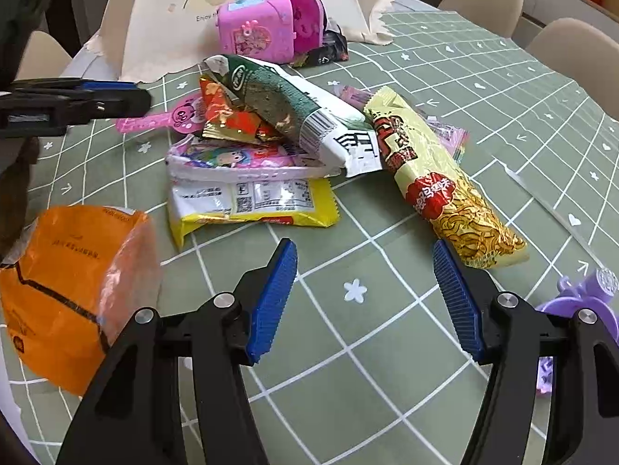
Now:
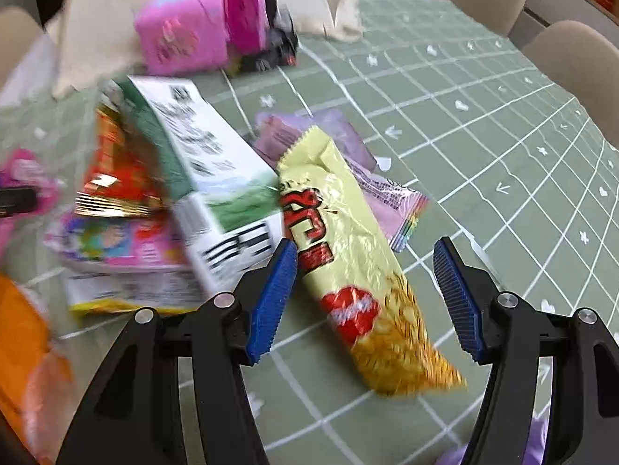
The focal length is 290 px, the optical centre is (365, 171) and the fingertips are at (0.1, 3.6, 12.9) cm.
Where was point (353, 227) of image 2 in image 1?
[427, 139]
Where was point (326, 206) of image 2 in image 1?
[406, 125]
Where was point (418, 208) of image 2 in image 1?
[463, 140]
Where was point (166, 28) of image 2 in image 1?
[245, 25]
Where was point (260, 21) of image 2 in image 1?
[319, 24]
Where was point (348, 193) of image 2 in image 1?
[418, 121]
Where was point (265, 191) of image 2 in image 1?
[360, 121]
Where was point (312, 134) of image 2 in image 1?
[384, 90]
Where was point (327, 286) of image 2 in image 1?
[415, 173]
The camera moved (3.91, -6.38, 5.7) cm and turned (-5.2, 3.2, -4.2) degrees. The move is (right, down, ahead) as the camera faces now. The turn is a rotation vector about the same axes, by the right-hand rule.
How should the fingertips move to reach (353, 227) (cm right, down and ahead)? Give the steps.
In image 1: (427, 139)
Lens distortion: small
Corrected for the turn = (427, 139) rotated by (5.2, -3.2, 4.2) degrees = (414, 117)
Parallax in y = 117 - 227 = -110 px
Pixels from centre = 117 - 171 = -54 px
Depth = (focal length × move down - pixels from centre × move ahead) / parallax = (290 × (-6.38) - (-54) × 5.7) / (-110) = (-1850.2 - (-307.8)) / (-110) = -1542.4 / (-110) = 14.0 cm
Right of the camera = (x - centre x) × depth / focal length = (353 - 365) × 14.0 / 290 = -0.6 cm
Down from the camera = (y - centre y) × depth / focal length = (227 - 171) × 14.0 / 290 = 2.7 cm
From the fingertips = (right, down, depth) - fingertips = (-0.6, 2.7, 14.0) - (0.1, 3.6, 12.9) = (-0.7, -0.9, 1.1) cm
Is that point where the fingertips would close? maybe
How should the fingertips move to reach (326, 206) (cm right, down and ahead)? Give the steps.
In image 1: (406, 125)
Lens distortion: small
Corrected for the turn = (406, 125) rotated by (5.2, -3.2, 4.2) degrees = (394, 101)
Parallax in y = 101 - 206 = -105 px
Pixels from centre = 101 - 171 = -70 px
Depth = (focal length × move down - pixels from centre × move ahead) / parallax = (290 × (-6.38) - (-70) × 5.7) / (-105) = (-1850.2 - (-399)) / (-105) = -1451.2 / (-105) = 13.8 cm
Right of the camera = (x - centre x) × depth / focal length = (326 - 365) × 13.8 / 290 = -1.9 cm
Down from the camera = (y - centre y) × depth / focal length = (206 - 171) × 13.8 / 290 = 1.7 cm
From the fingertips = (right, down, depth) - fingertips = (-1.9, 1.7, 13.8) - (0.1, 3.6, 12.9) = (-2.0, -1.9, 0.9) cm
Is that point where the fingertips would close? maybe
